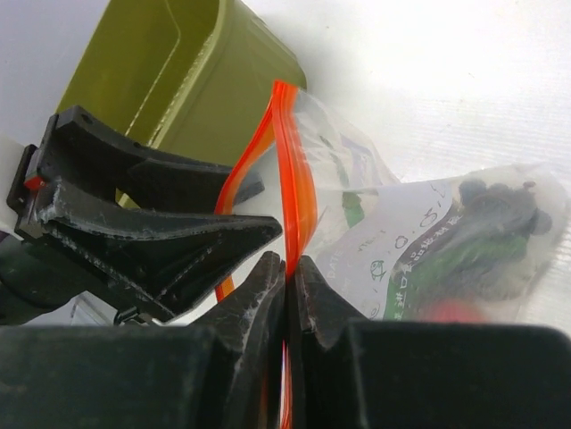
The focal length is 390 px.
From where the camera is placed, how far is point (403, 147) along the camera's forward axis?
39.7 centimetres

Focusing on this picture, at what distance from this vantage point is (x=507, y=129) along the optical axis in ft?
1.110

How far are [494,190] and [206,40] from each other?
504 mm

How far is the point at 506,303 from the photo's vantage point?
0.309m

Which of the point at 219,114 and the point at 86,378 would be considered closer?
the point at 86,378

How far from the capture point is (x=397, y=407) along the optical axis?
0.030m

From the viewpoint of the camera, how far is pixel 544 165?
12.40 inches

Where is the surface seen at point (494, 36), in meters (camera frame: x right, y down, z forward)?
(0.200, -0.170, 0.359)

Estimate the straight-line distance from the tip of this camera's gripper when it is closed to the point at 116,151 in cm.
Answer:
13.0

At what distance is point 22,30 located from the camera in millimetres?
616

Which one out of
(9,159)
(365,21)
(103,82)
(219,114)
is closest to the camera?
(9,159)

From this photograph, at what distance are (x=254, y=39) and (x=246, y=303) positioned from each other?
384 millimetres

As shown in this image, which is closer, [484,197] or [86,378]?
[86,378]

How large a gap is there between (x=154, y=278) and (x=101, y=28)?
50.7cm

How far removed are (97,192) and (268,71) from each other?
0.938 ft

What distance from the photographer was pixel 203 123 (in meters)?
0.408

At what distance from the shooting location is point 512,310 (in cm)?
30.9

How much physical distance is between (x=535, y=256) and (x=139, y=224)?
0.981 ft

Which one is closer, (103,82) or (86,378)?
(86,378)

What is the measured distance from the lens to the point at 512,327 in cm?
3.4

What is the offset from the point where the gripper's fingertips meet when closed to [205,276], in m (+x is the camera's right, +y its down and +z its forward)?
(-0.046, 0.018, 0.070)

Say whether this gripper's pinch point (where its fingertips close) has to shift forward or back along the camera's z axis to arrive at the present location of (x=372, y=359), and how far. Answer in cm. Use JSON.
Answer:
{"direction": "back", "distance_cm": 11.7}

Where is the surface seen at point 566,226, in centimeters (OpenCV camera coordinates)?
(22.3, 1.0, 29.9)

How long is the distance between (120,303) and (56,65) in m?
0.623

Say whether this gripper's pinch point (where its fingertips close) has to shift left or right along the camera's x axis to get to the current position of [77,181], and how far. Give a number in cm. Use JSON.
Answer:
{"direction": "left", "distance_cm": 11.0}

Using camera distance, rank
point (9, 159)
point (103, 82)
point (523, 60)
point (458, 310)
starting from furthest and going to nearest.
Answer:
1. point (103, 82)
2. point (523, 60)
3. point (458, 310)
4. point (9, 159)

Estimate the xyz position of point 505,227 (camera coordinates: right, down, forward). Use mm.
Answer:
(177, 10, 304)
